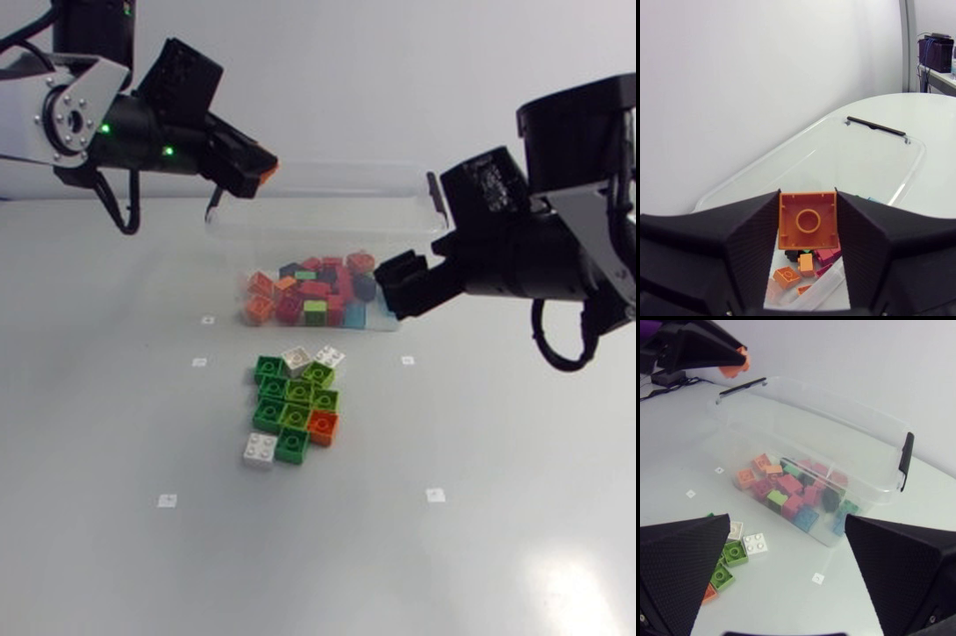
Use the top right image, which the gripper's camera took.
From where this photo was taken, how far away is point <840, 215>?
9.4 cm
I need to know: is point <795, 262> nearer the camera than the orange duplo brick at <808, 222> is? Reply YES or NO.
NO
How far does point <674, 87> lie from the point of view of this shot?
36.0 cm
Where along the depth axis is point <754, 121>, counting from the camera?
54.7 cm
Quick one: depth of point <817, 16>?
55.9 cm
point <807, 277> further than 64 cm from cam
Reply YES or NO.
NO
